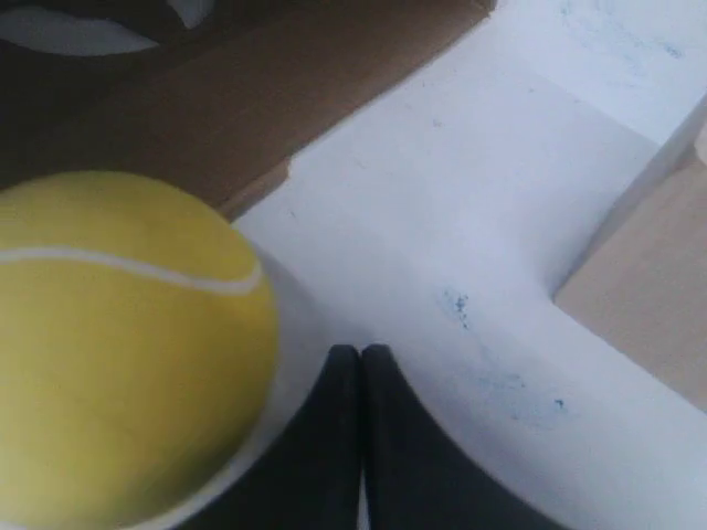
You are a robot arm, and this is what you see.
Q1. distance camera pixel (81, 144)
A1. About 15.1 centimetres.

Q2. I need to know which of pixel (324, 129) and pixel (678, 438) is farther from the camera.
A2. Pixel (324, 129).

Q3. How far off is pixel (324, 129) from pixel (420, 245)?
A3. About 5.0 centimetres.

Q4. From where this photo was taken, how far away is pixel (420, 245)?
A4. About 16.1 centimetres.

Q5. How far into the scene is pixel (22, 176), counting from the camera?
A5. About 14.1 centimetres.

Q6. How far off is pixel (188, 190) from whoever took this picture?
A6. About 14.8 centimetres.

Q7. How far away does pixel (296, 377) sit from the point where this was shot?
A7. About 13.1 centimetres.

